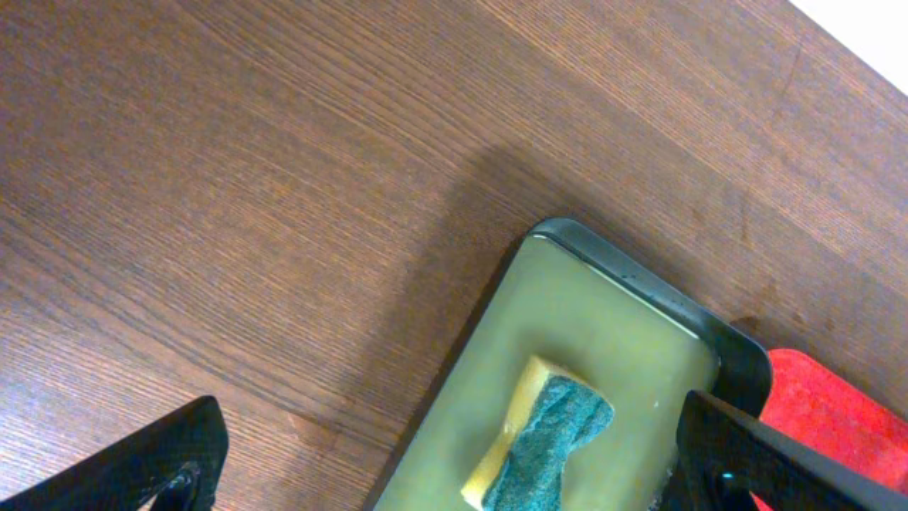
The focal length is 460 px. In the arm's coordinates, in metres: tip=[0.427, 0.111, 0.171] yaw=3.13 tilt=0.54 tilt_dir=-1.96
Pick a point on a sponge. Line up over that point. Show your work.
Sponge: pixel (559, 413)
Going straight down, the gripper lands at: (384, 325)
Error right in the image ≈ 0.099 m
Error up in the image ≈ -0.049 m
Image right, in the arm's axes = (cos(yaw), sin(yaw)) = (cos(3.13), sin(3.13)) = (-1.000, 0.012)
Image up, in the arm's axes = (-sin(yaw), cos(yaw)) = (-0.012, -1.000)
Move = error right × image right + error up × image up = 0.099 × (-1.000, 0.012) + (-0.049) × (-0.012, -1.000) = (-0.098, 0.050) m
Target = tip + move = (0.427, 0.111) + (-0.098, 0.050) = (0.329, 0.161) m
Distance to move = √((-0.098)² + 0.050²) = 0.110 m
Lined up to begin with (within 0.02 m)? 0.110 ≥ 0.02, so no
